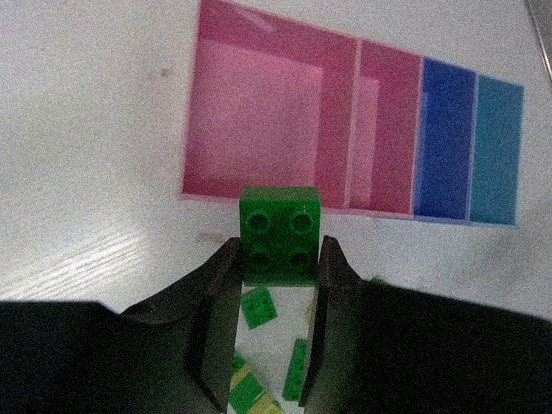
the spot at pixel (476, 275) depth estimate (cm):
45.9
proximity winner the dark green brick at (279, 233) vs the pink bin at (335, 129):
dark green brick
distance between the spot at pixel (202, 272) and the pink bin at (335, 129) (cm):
26.8
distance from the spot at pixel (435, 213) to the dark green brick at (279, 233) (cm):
32.1
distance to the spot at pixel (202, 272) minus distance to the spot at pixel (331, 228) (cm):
-27.9
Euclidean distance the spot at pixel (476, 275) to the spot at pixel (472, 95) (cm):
24.2
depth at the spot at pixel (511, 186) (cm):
39.1
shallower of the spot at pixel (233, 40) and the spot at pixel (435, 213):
spot at pixel (233, 40)
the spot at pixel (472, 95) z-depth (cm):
36.3
